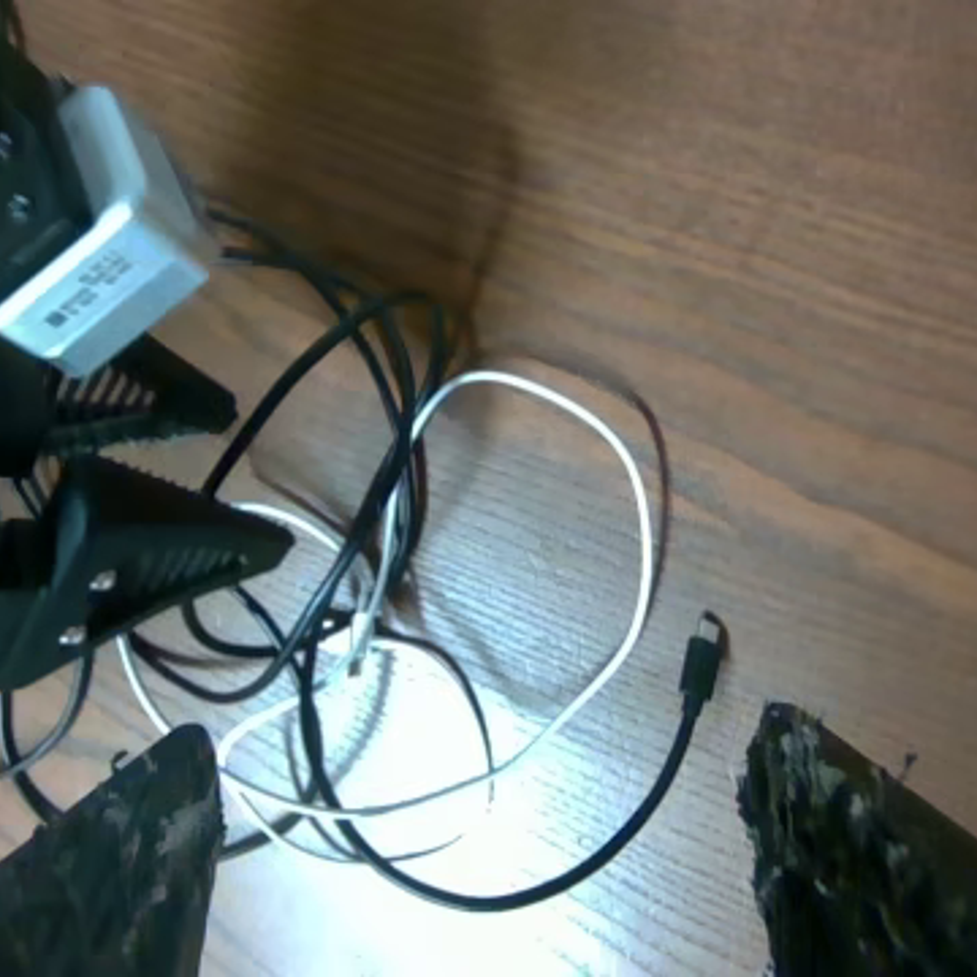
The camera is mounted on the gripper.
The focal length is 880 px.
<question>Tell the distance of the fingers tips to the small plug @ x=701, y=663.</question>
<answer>230 mm</answer>
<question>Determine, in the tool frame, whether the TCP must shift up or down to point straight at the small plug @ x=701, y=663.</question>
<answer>down</answer>
